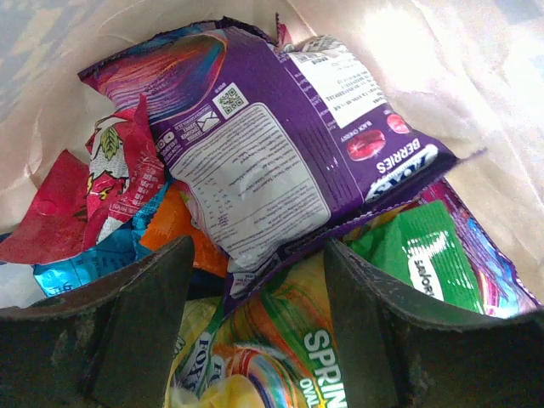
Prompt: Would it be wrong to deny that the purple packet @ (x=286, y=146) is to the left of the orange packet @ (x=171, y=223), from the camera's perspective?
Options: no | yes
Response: no

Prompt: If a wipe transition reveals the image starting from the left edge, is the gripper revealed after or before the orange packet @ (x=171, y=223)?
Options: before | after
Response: after

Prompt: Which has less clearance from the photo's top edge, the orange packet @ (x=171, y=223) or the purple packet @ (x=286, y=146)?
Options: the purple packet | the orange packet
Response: the purple packet

